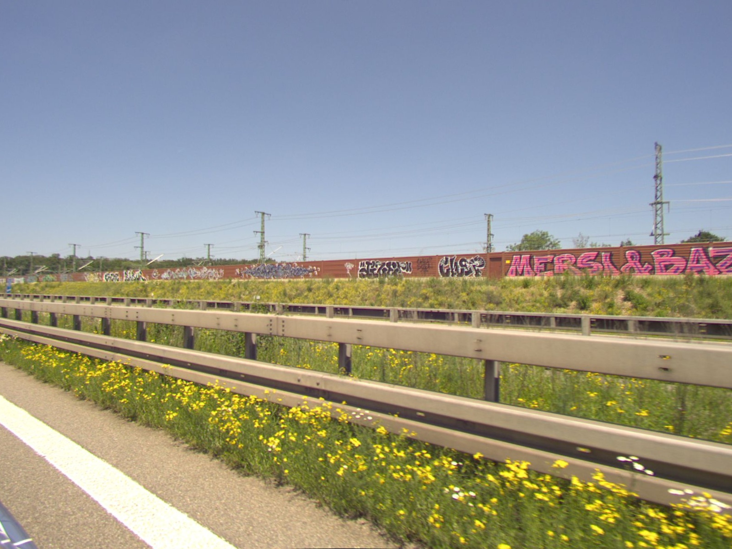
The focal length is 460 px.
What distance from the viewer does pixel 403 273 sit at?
44.8 metres

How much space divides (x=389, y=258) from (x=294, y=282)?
12653 mm

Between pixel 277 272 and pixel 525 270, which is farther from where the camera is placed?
pixel 277 272

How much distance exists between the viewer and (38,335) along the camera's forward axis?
825cm

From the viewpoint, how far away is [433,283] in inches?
1575

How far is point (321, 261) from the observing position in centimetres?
5184

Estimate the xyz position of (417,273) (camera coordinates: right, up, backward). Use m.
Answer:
(4.82, 0.13, -43.89)

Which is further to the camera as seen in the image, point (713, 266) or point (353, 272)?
point (353, 272)

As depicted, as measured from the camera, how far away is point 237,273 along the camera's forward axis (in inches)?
2458

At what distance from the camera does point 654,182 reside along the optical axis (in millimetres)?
39940

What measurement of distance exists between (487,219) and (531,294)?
1709 inches

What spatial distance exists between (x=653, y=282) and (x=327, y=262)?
31.4 metres

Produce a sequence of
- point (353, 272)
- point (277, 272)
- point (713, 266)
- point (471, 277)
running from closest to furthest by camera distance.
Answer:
point (713, 266) → point (471, 277) → point (353, 272) → point (277, 272)

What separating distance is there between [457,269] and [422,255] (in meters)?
3.87

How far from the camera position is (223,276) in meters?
64.6

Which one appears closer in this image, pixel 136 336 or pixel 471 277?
pixel 136 336

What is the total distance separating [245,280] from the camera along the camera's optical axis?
61.3m

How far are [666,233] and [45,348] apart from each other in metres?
44.3

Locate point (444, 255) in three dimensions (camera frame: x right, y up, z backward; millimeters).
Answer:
(7085, 1665, -42046)

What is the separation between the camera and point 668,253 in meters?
31.2

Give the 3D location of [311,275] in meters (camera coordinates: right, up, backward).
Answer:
(-6.43, -0.11, -53.08)

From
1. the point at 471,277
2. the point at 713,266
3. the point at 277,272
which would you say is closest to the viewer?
the point at 713,266

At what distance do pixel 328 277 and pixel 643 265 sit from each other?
93.9ft
